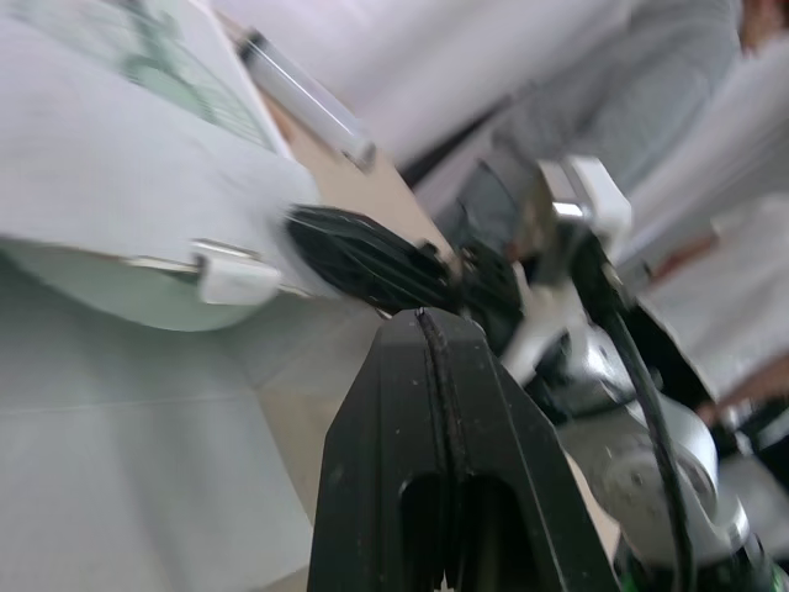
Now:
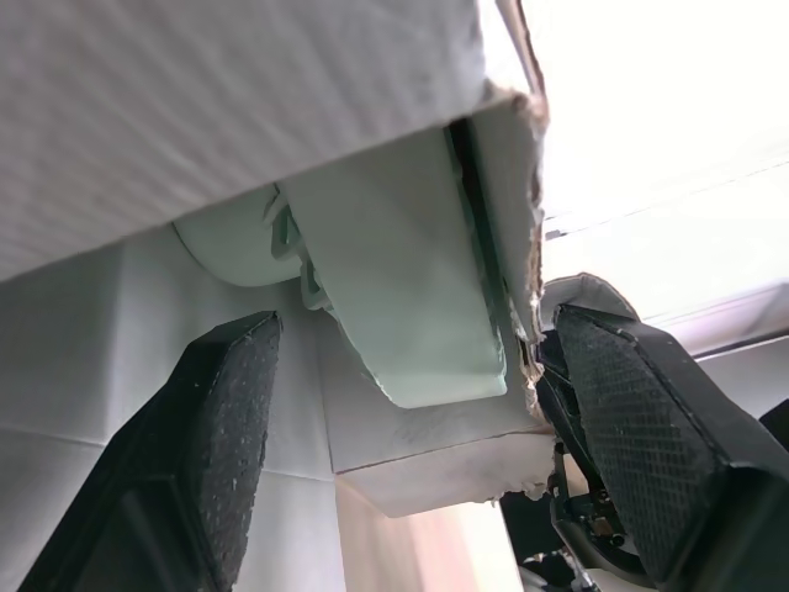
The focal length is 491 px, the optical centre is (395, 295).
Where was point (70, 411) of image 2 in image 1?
[18, 393]
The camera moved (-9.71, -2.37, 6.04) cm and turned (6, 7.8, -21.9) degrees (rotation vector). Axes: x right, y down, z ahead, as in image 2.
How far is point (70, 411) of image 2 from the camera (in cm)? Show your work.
In image 1: (18, 393)
Lens distortion: small
With the camera's turn undone = (18, 393) rotated by (-6, -7.8, 21.9) degrees = (-128, 278)
Shift in x = -128 - 70 = -198 px
Pixels from centre = -128 - 395 = -523 px
Depth = (focal length · move right - pixels from centre · move ahead) / shift = (491 · (-9.71) - (-523) · 6.04) / (-198) = (-4767.61 - (-3158.92)) / (-198) = -1608.69 / (-198) = 8.1 cm
